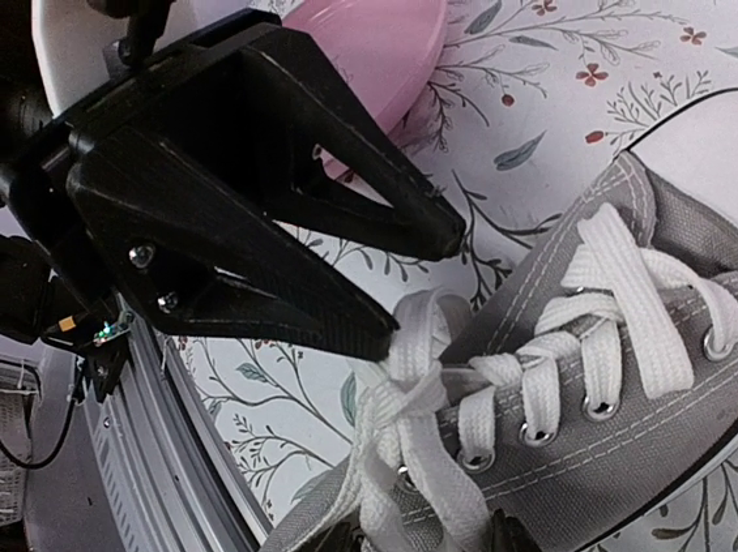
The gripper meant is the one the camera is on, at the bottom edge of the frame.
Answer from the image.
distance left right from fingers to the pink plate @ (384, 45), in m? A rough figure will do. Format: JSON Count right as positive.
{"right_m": -0.02}

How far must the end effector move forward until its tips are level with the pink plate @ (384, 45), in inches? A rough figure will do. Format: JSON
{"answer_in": 9}

